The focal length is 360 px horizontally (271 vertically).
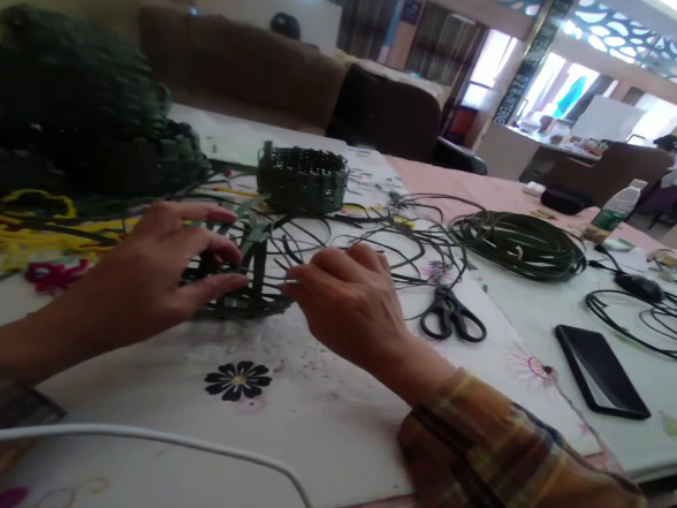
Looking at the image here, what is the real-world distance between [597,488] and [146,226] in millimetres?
384

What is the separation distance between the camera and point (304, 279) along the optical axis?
27.4 centimetres

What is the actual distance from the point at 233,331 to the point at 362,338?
0.175 meters

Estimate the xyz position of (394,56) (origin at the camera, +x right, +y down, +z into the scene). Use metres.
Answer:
(0.745, -3.230, 4.759)

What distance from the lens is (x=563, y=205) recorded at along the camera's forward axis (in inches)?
41.88

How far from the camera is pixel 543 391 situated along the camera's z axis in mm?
339

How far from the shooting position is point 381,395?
0.318 meters

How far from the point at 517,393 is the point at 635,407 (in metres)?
0.153

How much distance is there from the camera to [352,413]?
0.973 ft

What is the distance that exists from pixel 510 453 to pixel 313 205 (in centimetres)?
54.2

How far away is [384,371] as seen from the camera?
10.29 inches

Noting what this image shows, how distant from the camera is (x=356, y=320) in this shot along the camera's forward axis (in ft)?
0.837

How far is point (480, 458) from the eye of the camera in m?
0.216

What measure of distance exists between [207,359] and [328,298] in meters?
0.162

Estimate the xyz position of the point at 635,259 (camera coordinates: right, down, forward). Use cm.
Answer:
(76.4, 1.4, 78.3)

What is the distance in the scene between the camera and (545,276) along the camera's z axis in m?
0.582

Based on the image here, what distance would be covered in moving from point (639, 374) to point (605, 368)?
5.3 centimetres

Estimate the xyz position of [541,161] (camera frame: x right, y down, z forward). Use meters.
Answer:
(2.113, -1.286, 3.502)
